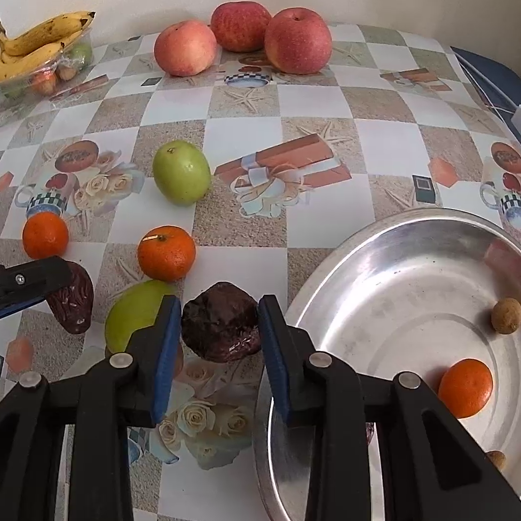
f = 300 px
estimated width of the green fruit located at 180,167: 3.7 centimeters
the small orange located at 167,249 width estimate: 3.6 centimeters
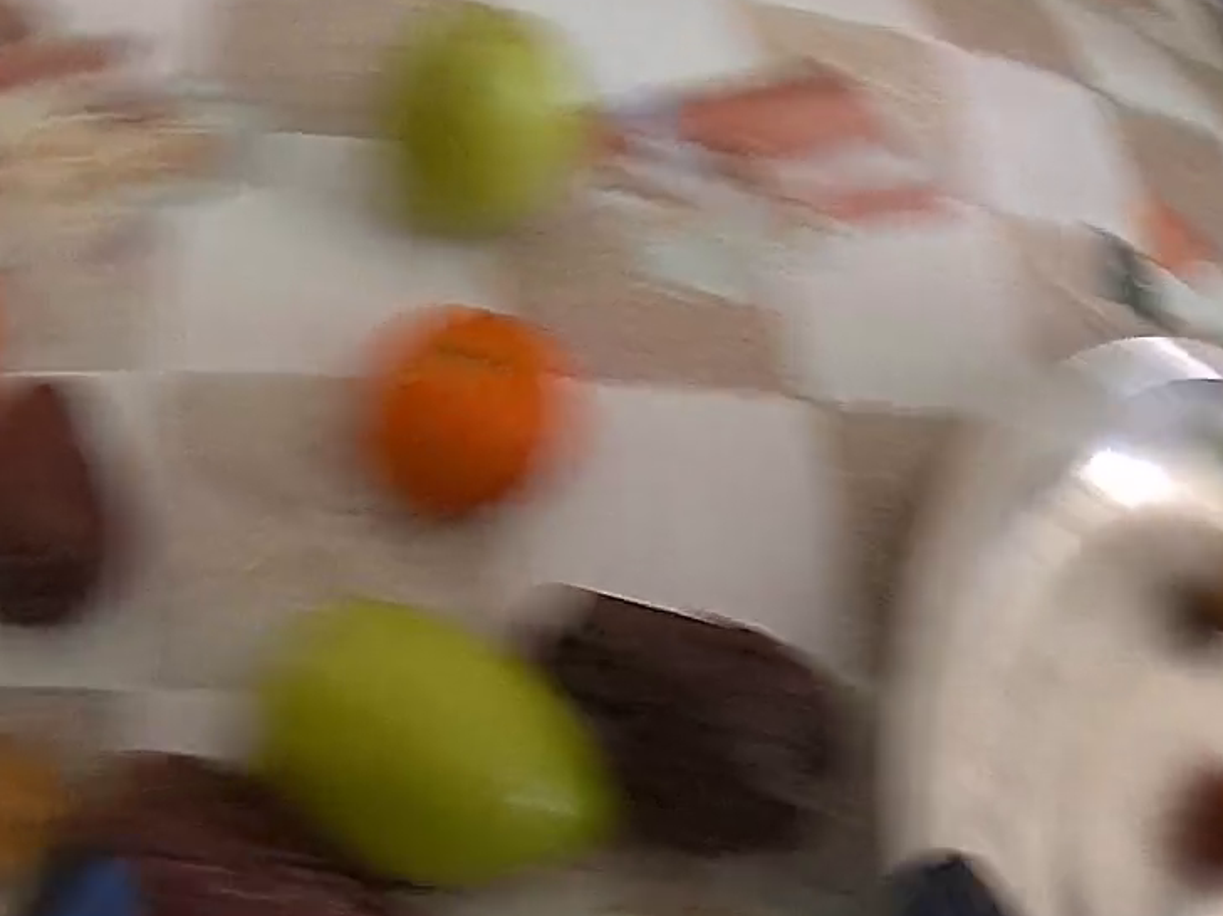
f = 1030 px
estimated width of the orange located at 467,395: 3.1 centimeters
